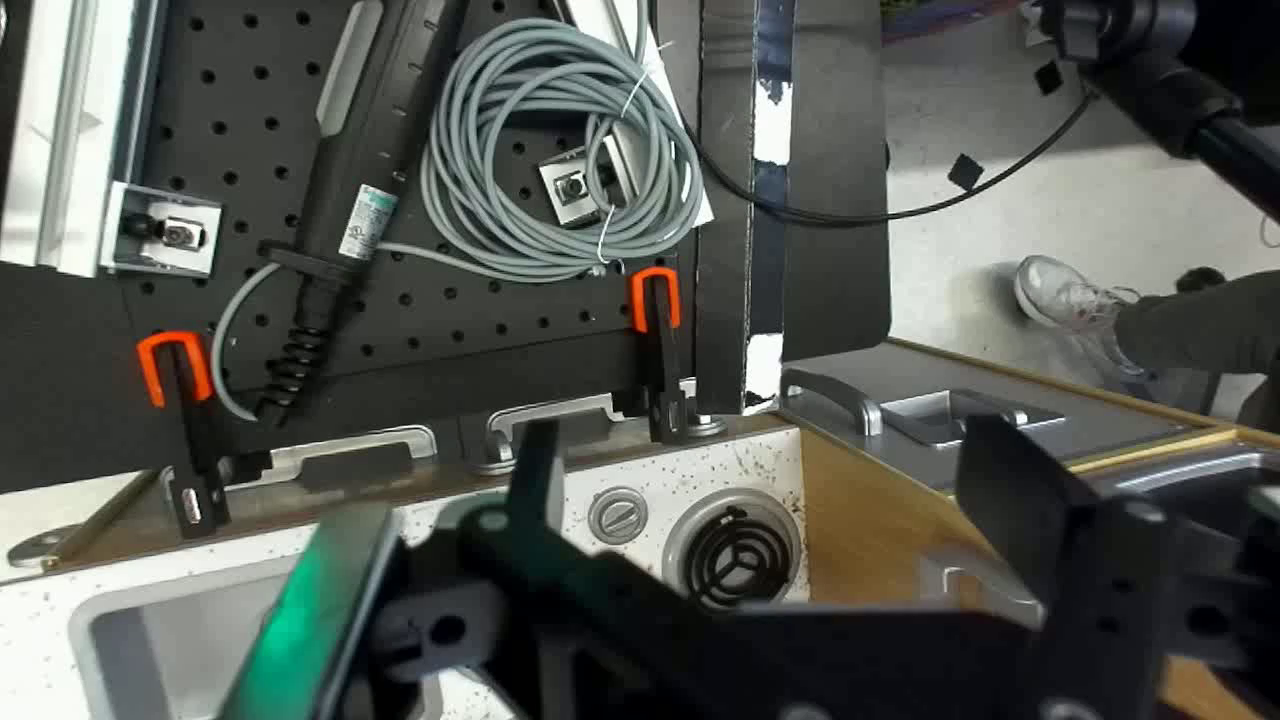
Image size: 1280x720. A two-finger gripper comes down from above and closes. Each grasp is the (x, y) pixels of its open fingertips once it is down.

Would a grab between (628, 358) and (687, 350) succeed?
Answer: Yes

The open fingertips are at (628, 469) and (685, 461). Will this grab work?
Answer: No

